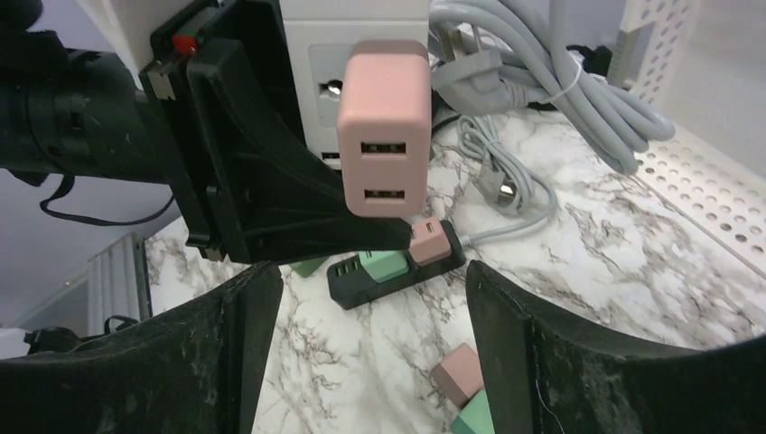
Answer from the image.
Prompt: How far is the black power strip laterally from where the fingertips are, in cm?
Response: left by 2.8 cm

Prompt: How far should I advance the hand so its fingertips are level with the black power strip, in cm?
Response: approximately 14.2 cm

